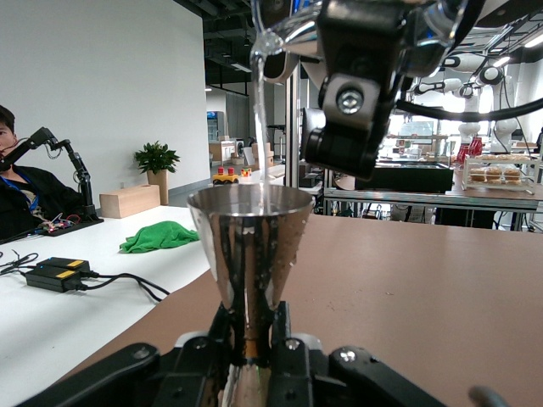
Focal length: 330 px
Prompt: Which of these two is further from the camera: the spot at [383, 308], the spot at [477, 173]?
Response: The spot at [477, 173]

Prompt: Could you estimate how far the spot at [186, 285] is from the camera (inches)?
Response: ~27.4 inches

Prompt: Taking depth into account, what's the distance between the spot at [159, 242] and the spot at [477, 173] (inches)?
Response: ~66.7 inches

